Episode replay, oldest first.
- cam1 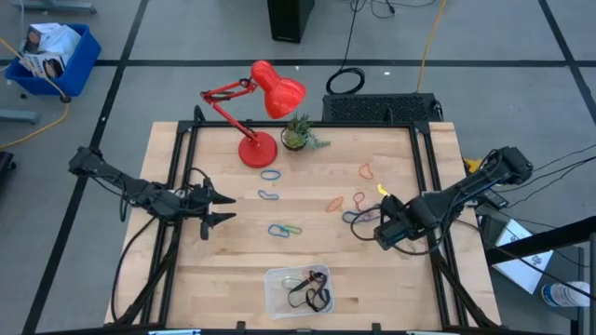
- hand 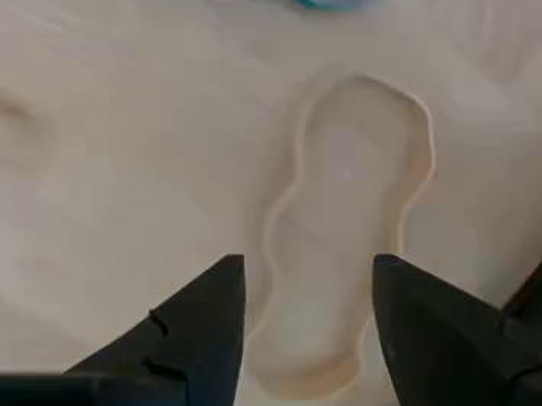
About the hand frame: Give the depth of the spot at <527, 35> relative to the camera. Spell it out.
twenty centimetres
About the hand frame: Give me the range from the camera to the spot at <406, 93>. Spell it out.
twenty centimetres
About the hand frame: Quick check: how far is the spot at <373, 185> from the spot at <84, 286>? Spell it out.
thirteen centimetres
